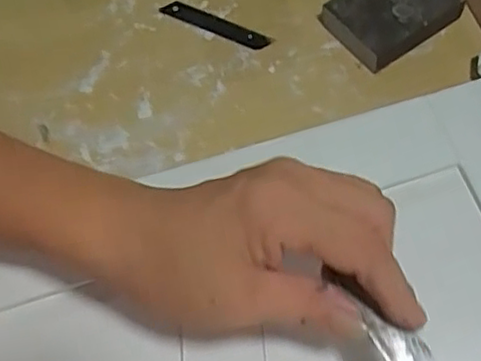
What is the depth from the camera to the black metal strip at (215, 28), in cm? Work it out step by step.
Opposite edges: (165, 6), (268, 46)
Real span parallel to the image plane ≈ 9.3 cm
Span in the image = √((268 − 165)² + (46 − 6)²) = 110 px
Focal length ≈ 640 px
Distance = focal length × real span ÷ span in the image = 640 × 9.3 ÷ 110 = 54.1 cm
